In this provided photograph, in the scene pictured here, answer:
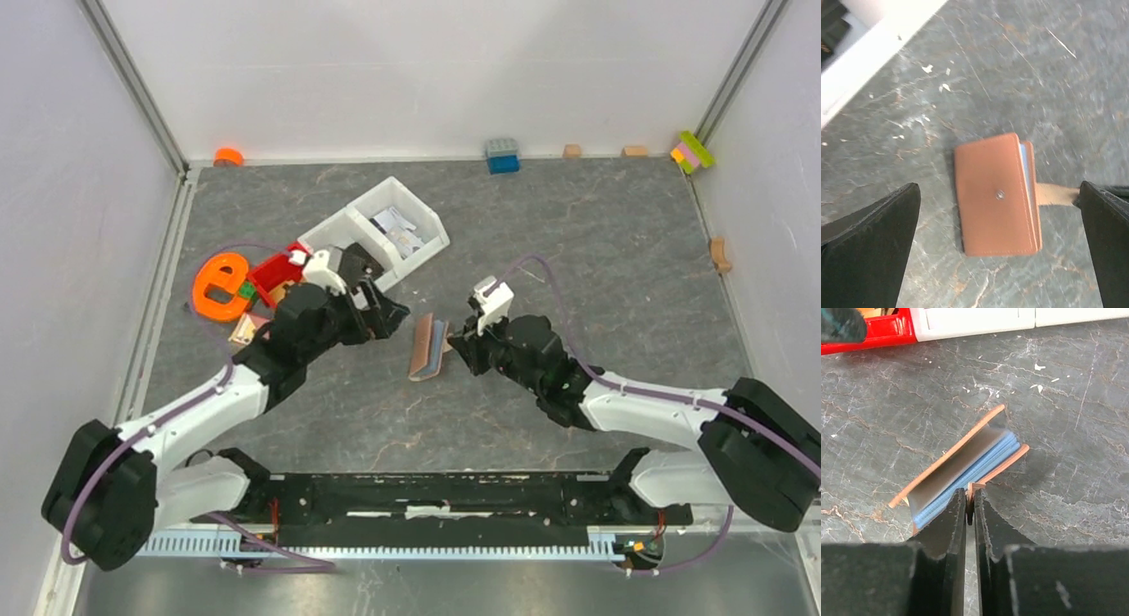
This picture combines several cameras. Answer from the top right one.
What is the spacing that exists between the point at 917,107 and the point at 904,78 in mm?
30

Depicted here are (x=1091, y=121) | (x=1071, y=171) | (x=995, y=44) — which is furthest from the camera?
(x=1091, y=121)

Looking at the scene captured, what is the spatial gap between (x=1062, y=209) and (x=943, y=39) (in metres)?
0.250

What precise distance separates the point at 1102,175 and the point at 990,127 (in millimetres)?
214

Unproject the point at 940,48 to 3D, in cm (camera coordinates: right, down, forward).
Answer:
(-3.5, -11.0, 29.4)

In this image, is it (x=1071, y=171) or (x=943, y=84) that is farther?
(x=1071, y=171)

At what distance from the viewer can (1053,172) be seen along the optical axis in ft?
1.167

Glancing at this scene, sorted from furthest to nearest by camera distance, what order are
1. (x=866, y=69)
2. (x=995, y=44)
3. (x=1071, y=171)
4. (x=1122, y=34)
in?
(x=1122, y=34) → (x=1071, y=171) → (x=995, y=44) → (x=866, y=69)

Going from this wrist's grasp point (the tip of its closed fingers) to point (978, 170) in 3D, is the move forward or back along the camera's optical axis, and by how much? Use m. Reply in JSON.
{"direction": "forward", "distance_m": 0.104}

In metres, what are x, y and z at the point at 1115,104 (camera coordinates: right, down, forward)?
(0.245, -0.086, 0.461)

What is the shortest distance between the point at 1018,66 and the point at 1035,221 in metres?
0.205

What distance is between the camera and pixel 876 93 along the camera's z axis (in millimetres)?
253

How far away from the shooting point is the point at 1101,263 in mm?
111

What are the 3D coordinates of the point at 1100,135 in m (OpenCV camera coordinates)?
(0.200, -0.029, 0.424)

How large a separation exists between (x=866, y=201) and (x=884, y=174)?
0.026 metres

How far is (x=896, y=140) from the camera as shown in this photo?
0.256 m

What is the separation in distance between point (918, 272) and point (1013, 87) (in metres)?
0.229

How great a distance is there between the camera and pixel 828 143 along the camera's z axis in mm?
228

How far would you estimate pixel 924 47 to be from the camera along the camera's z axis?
28.4cm

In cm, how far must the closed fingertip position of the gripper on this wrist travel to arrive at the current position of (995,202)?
9.6

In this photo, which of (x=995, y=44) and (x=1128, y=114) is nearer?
(x=995, y=44)

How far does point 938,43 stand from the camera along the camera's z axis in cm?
29.3

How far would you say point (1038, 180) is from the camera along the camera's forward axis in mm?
340

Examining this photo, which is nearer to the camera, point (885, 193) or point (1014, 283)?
point (885, 193)

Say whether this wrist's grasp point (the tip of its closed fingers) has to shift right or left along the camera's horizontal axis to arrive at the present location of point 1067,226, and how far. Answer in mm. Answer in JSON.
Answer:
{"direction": "right", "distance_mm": 109}

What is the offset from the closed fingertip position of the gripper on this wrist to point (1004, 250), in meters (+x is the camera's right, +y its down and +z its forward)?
(0.013, 0.065, 0.091)

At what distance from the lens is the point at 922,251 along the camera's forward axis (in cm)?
25.3
